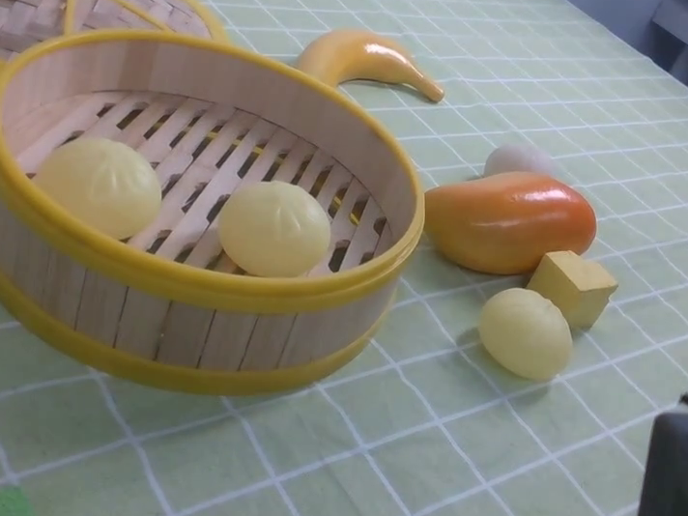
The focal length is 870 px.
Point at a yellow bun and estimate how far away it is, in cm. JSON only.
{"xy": [524, 329], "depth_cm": 47.3}
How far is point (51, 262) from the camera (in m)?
0.365
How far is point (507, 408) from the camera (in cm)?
46.7
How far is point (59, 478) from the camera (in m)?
0.338
